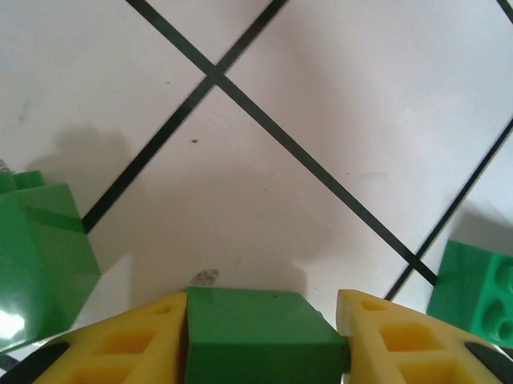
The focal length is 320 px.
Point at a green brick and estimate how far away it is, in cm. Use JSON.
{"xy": [264, 328], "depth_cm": 7.7}
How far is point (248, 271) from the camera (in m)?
0.103
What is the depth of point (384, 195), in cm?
11.5
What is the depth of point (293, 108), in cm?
10.3
